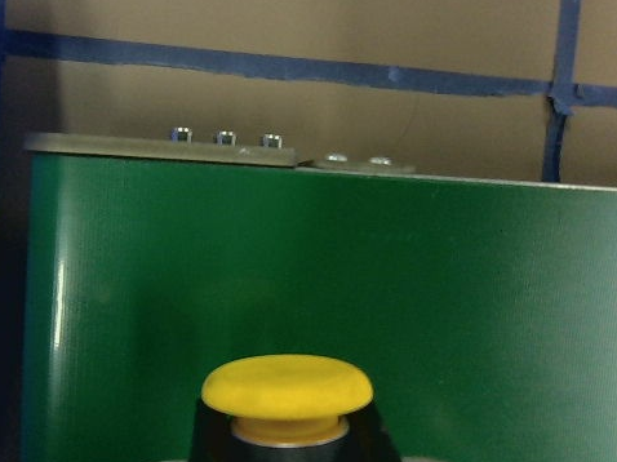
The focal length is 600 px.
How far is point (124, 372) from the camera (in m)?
0.179
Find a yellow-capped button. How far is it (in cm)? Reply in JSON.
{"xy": [287, 399], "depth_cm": 13.5}
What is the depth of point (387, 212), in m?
0.187
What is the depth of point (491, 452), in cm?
19.5
